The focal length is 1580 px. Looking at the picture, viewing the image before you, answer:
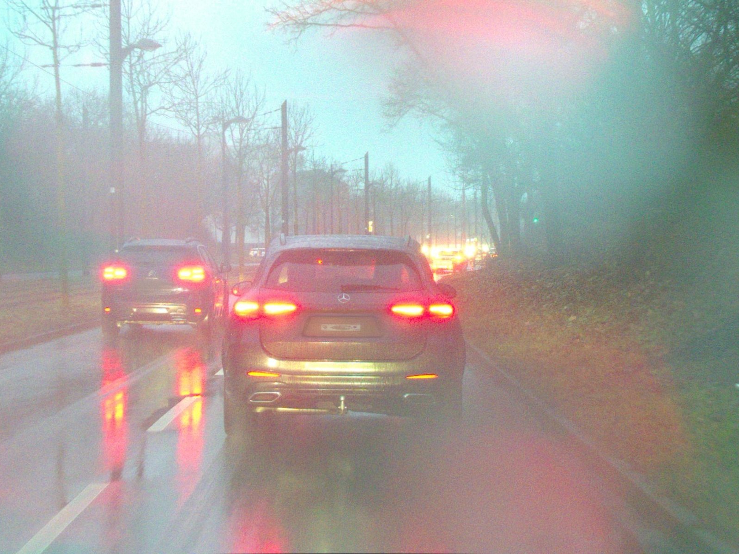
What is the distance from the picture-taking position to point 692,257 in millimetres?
23856

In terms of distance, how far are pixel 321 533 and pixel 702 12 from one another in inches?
1065

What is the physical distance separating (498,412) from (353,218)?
171cm

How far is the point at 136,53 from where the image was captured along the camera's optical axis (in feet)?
122

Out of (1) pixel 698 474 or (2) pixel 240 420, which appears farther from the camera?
(2) pixel 240 420

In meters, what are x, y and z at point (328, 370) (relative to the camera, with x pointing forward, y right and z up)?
(11.21, -0.29, -0.66)

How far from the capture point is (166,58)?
42.1m

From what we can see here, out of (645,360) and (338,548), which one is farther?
(645,360)

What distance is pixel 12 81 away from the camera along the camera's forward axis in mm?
62244

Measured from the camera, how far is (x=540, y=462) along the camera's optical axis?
438 inches

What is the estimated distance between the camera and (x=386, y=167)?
11183 mm

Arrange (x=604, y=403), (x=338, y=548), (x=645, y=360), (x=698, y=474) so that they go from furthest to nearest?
(x=645, y=360)
(x=604, y=403)
(x=338, y=548)
(x=698, y=474)

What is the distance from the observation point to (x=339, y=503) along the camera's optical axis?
36.6 ft

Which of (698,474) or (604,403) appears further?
(604,403)

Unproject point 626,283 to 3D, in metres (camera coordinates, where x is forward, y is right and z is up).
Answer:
(24.47, 3.97, -0.10)

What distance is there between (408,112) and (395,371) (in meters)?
1.83

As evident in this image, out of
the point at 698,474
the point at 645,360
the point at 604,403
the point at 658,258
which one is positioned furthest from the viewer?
the point at 658,258

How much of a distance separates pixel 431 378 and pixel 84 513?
3.05 metres

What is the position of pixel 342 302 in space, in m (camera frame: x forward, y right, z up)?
(11.27, -0.20, -0.18)

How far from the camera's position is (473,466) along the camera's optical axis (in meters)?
11.2

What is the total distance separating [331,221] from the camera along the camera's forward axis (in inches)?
444

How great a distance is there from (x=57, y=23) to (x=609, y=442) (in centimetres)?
2333

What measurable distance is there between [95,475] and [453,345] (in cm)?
268
